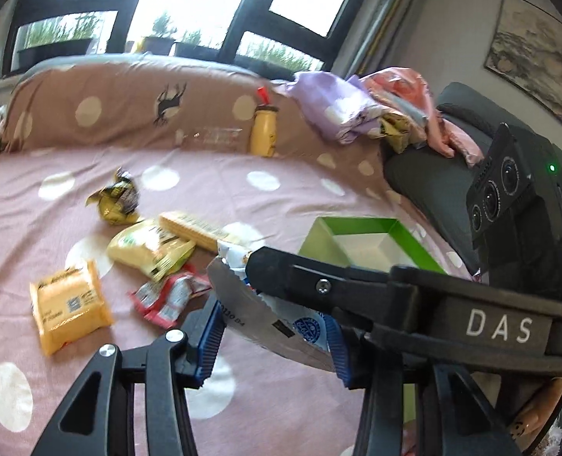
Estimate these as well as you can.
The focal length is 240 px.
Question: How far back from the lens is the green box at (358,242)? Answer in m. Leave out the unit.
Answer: 0.39

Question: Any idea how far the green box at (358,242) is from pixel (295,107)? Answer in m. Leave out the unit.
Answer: 0.44

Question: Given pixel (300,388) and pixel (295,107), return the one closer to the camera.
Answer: pixel (300,388)

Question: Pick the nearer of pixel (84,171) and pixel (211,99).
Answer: pixel (84,171)

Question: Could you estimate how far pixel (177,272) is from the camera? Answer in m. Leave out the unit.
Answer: 0.23

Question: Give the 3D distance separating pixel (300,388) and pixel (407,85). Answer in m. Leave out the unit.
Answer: 1.01

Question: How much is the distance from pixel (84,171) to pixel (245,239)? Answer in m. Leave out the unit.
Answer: 0.31

